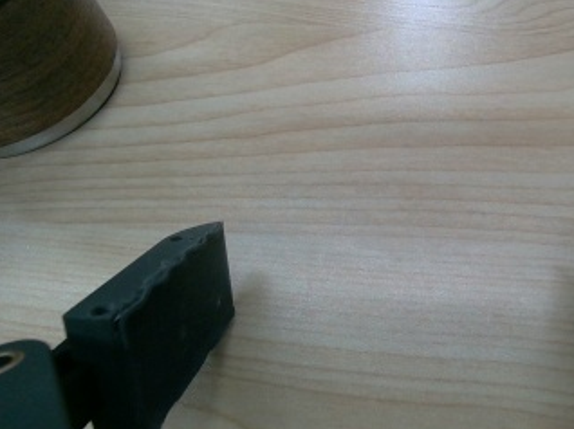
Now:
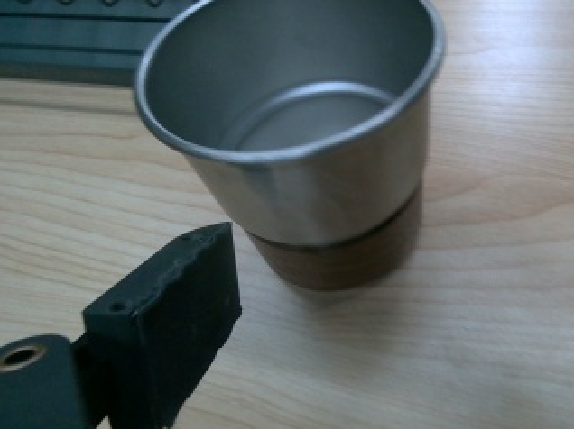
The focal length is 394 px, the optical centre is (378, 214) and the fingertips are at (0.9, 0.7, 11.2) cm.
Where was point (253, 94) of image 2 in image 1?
out of view
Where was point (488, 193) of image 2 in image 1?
[217, 43]
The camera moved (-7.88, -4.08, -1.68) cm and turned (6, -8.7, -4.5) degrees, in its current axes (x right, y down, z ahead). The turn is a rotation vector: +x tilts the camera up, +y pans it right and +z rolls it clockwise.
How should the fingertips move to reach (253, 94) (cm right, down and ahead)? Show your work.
In image 1: out of view, so can't triangulate
Estimated depth: about 13.7 cm
Right of the camera = (x - centre x) * depth / focal length = (253 - 378) * 13.7 / 394 = -4.3 cm
Down from the camera = (y - centre y) * depth / focal length = (94 - 214) * 13.7 / 394 = -4.2 cm
From the fingertips = (right, down, depth) - fingertips = (-4.3, -4.2, 13.7) - (0.9, 0.7, 11.2) = (-5.2, -4.9, 2.5) cm
Is that point where the fingertips would close? no
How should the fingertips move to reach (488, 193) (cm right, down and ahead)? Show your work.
In image 1: (217, 43)
Lens distortion: small
Without the rotation = (217, 43) rotated by (-6, 8.7, 4.5) degrees = (299, 88)
Shift in x = 299 - 488 = -189 px
Pixels from centre = 299 - 378 = -79 px
Depth = (focal length * move right - pixels from centre * move ahead) / shift = (394 * (-7.88) - (-79) * (-1.68)) / (-189) = (-3104.72 - 132.72) / (-189) = -3237.44 / (-189) = 17.1 cm
Right of the camera = (x - centre x) * depth / focal length = (488 - 378) * 17.1 / 394 = 4.8 cm
Down from the camera = (y - centre y) * depth / focal length = (193 - 214) * 17.1 / 394 = -0.9 cm
From the fingertips = (right, down, depth) - fingertips = (4.8, -0.9, 17.1) - (0.9, 0.7, 11.2) = (3.9, -1.6, 5.9) cm
Is that point where the fingertips would close? no
